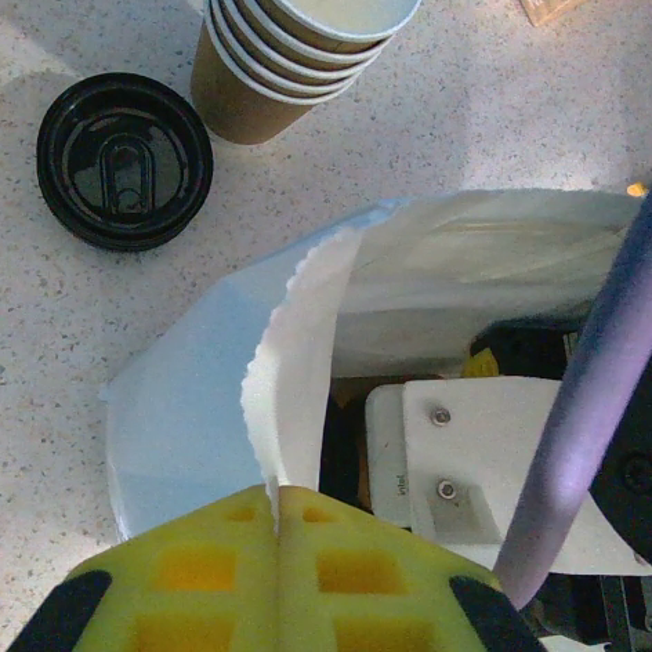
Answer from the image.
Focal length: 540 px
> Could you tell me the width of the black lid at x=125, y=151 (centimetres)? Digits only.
9.0
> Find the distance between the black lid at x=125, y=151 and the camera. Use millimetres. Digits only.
296
